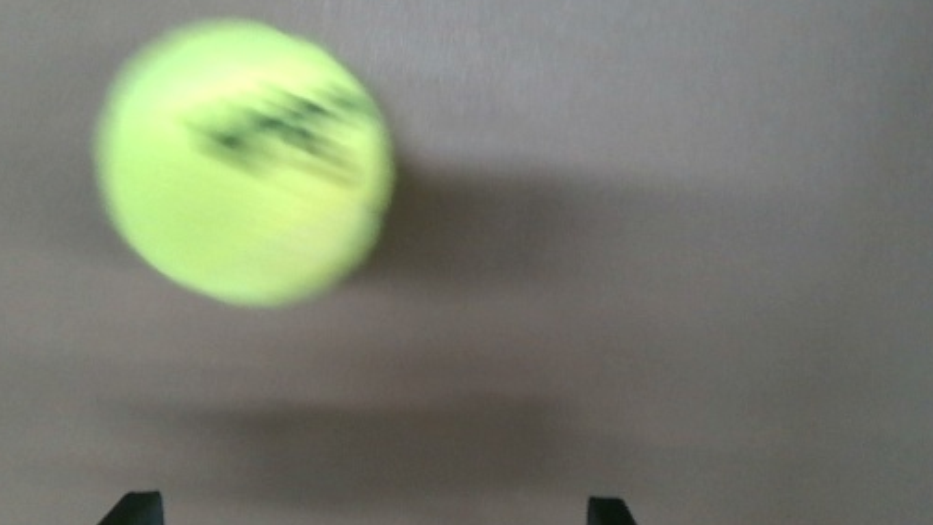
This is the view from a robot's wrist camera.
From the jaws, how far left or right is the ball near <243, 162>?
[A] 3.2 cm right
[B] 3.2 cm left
[B]
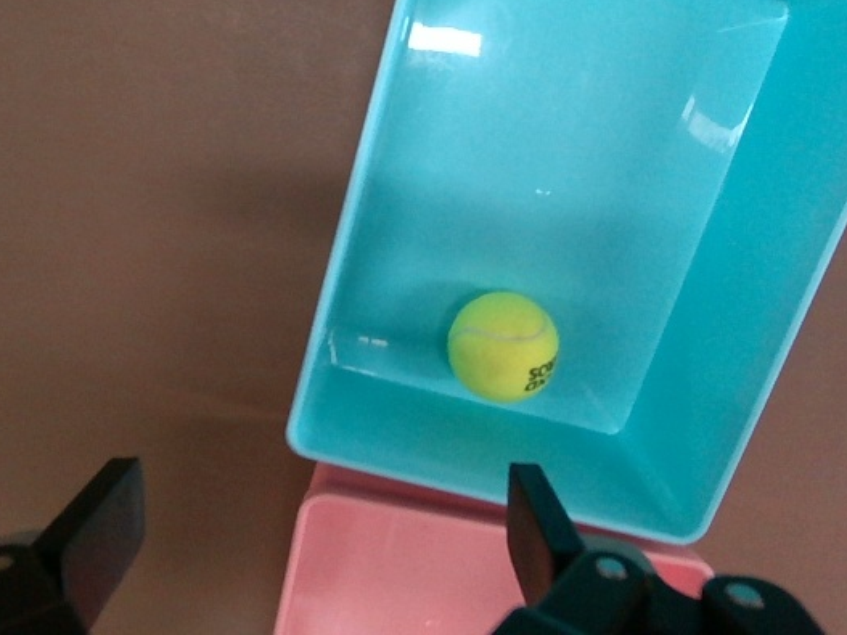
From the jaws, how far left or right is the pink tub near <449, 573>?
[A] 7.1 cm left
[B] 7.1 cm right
[B]
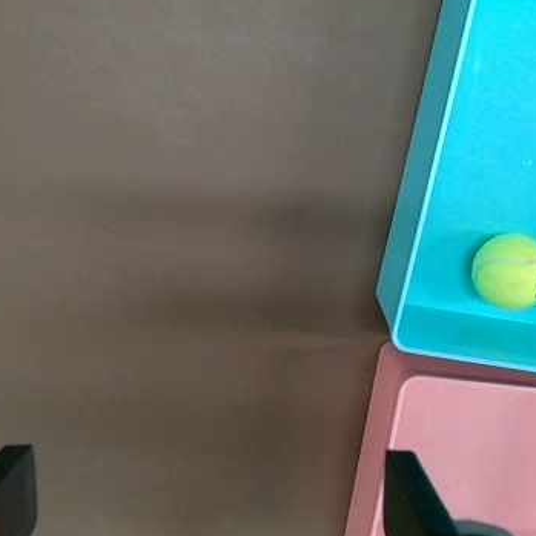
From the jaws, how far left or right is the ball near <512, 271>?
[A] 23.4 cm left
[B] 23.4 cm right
[B]
